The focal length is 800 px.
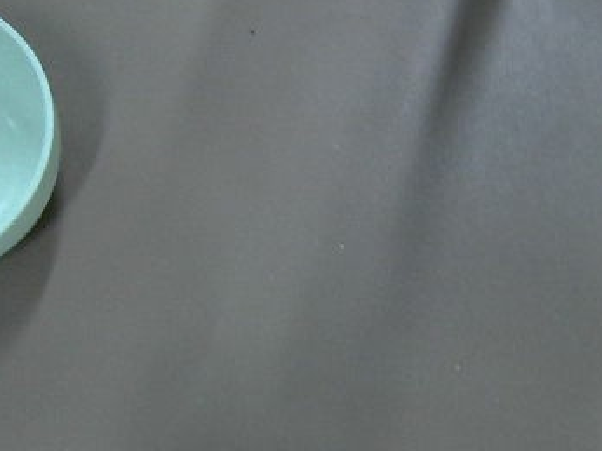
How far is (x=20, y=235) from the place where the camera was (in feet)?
1.257

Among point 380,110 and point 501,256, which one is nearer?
point 501,256

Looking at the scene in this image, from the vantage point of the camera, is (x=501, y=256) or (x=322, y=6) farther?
(x=322, y=6)

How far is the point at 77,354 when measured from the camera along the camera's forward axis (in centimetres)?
39.7

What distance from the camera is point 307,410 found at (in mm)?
380

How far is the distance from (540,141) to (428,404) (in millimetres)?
148

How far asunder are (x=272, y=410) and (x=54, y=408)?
0.333 feet

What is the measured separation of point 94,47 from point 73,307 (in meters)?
0.138

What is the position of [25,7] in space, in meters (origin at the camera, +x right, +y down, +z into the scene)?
(-0.143, -0.113, 0.455)

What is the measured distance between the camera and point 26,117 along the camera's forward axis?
1.377ft

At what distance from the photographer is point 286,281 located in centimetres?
40.0

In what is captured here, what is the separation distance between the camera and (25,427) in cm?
38.8

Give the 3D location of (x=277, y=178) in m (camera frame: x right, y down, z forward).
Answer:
(-0.011, -0.024, 0.416)

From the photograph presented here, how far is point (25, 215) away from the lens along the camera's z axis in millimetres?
371

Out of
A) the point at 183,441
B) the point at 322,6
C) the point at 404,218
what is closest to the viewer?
the point at 183,441

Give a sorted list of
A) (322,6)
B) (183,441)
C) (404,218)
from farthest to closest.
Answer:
(322,6) → (404,218) → (183,441)

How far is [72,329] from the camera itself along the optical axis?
401mm

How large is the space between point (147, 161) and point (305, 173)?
0.262ft

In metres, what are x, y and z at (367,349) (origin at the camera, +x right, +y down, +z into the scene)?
(0.032, 0.060, 0.387)

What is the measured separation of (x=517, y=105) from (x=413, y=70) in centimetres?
5.8

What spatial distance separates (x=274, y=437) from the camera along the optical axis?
0.377 meters

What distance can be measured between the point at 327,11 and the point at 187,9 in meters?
0.074

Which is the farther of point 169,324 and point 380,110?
point 380,110
